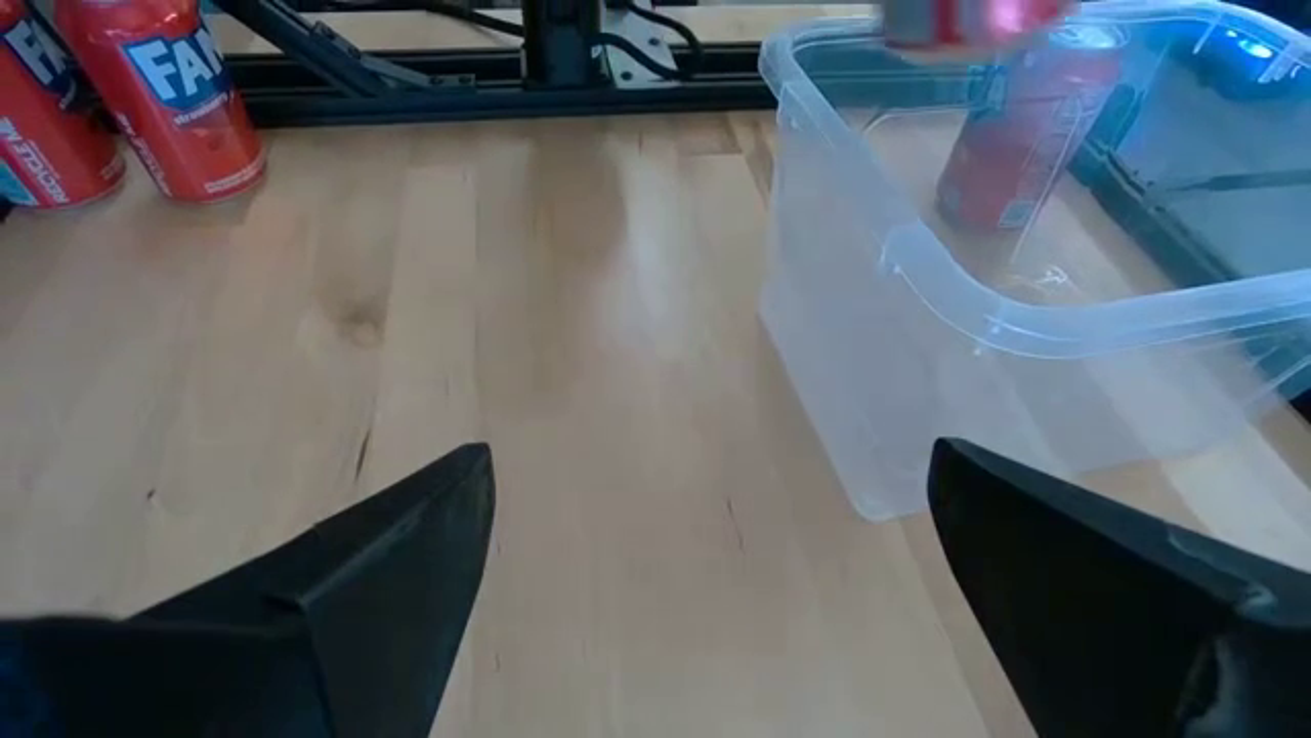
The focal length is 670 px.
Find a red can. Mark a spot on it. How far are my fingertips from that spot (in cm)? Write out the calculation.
Where the fingertips would meet: at (716, 484), depth ≈ 10.9 cm
Red can: at (138, 39), depth ≈ 33.7 cm
Forward = object depth − fingertip depth = 33.7 − 10.9 = 22.8 cm
Right of the fingertips ≈ -27.4 cm
Down from the fingertips ≈ -18.8 cm
Straight-line distance = √(forward² + right² + down²) = √(22.8² + (-27.4)² + (-18.8)²) = 40.3 cm
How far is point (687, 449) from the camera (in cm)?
32.1
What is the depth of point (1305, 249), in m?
0.342
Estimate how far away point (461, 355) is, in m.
0.351
